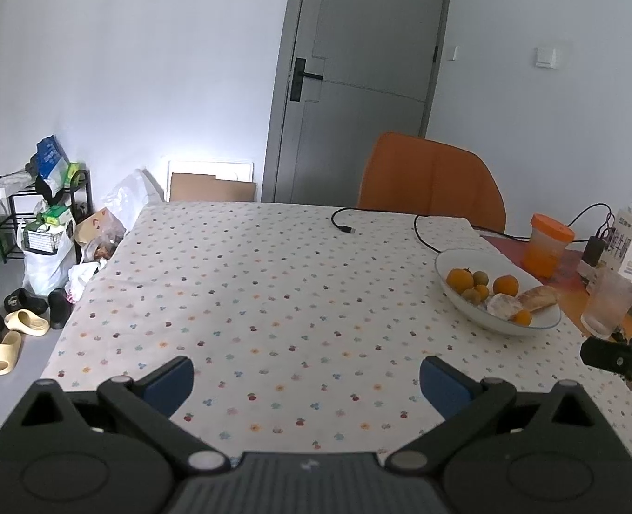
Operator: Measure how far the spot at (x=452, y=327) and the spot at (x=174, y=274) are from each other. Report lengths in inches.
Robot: 14.0 inches
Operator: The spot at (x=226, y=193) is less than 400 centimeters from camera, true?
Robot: yes
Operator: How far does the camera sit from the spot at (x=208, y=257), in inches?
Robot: 18.3 inches
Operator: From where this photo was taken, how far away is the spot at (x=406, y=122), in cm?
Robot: 184.8 centimeters
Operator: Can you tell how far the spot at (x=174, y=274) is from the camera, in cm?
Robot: 41.3 centimeters
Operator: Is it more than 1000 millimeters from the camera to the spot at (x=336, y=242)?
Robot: no
